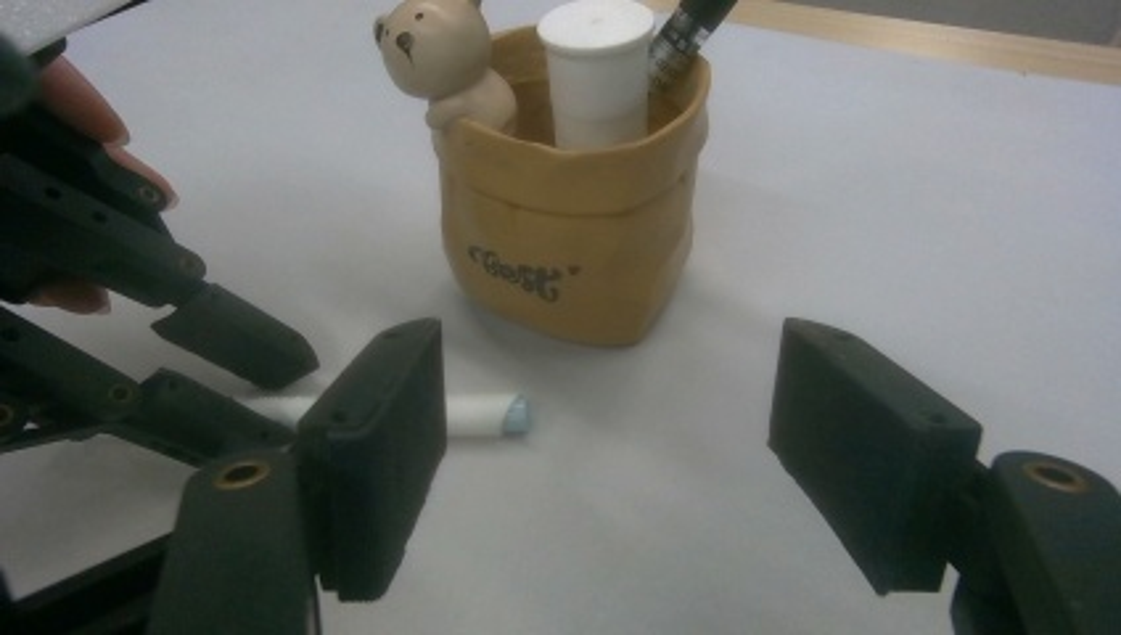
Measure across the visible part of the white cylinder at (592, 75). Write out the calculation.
Physical size ≈ 2.3 cm
Opposite edges: (548, 75), (649, 75)
Size in pixels = 649 - 548 = 101 px
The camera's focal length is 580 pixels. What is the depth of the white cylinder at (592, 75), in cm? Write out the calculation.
Depth = focal length · physical size / size in pixels = 580 · 2.3 / 101 = 13.2 cm
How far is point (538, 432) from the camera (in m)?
0.175
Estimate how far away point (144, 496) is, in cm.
17.1
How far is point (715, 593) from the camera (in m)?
0.141
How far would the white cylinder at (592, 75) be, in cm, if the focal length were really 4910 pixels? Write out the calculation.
Depth = focal length · physical size / size in pixels = 4910 · 2.3 / 101 = 111.8 cm
